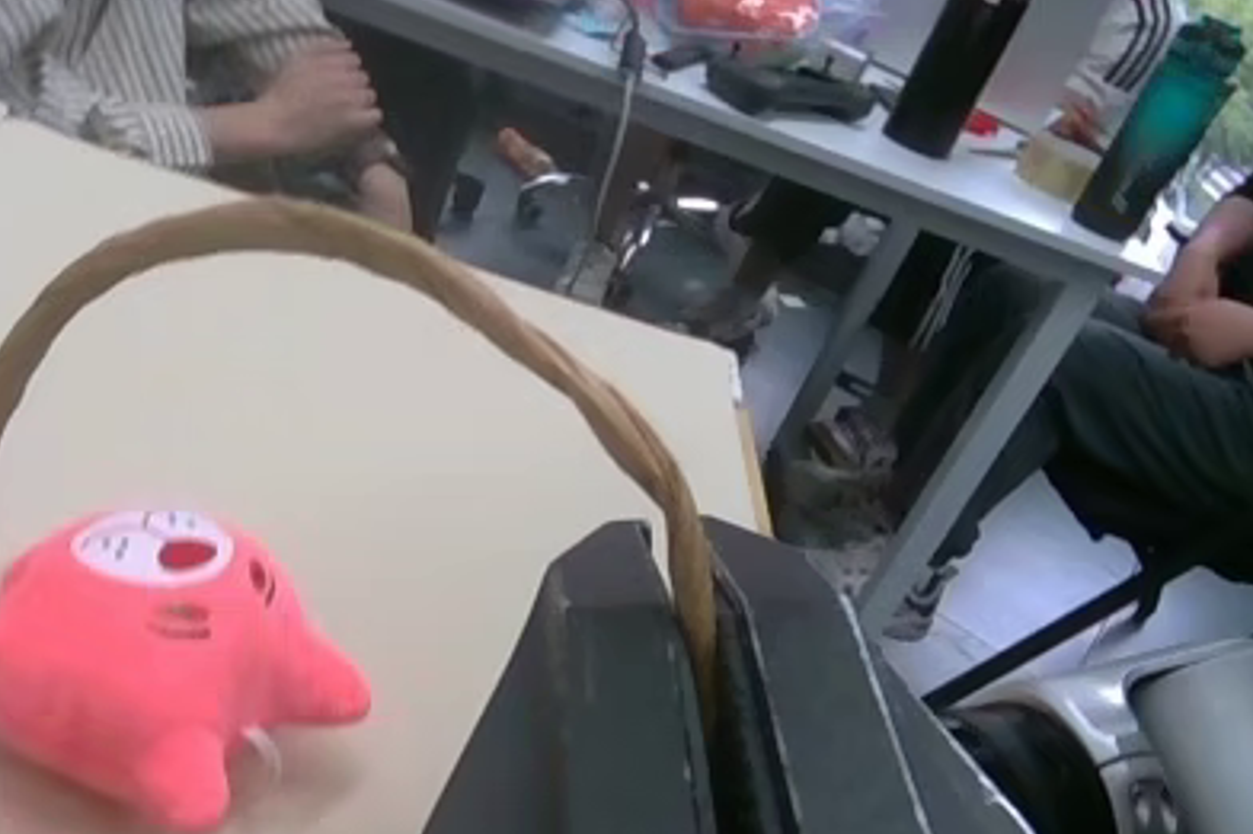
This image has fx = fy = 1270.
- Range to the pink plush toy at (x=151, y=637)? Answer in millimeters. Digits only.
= 342
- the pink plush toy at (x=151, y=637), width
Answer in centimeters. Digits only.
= 9
